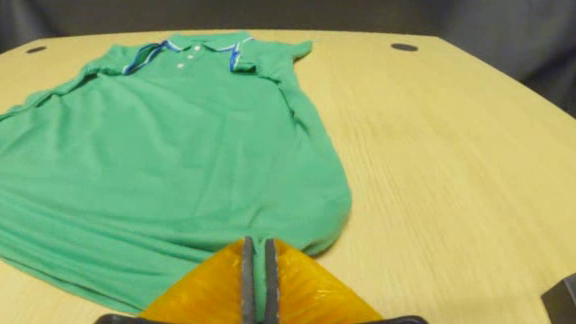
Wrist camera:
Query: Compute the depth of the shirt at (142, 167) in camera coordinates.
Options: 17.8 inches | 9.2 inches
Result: 9.2 inches
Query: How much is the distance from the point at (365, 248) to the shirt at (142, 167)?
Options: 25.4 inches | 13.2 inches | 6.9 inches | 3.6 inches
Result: 6.9 inches
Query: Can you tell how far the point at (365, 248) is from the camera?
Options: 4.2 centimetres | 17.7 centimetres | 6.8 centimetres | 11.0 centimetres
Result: 17.7 centimetres
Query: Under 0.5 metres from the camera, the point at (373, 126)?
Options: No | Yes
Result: Yes
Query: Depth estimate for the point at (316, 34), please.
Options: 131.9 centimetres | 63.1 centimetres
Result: 63.1 centimetres
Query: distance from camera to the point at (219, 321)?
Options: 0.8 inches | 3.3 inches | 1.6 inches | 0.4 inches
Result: 3.3 inches
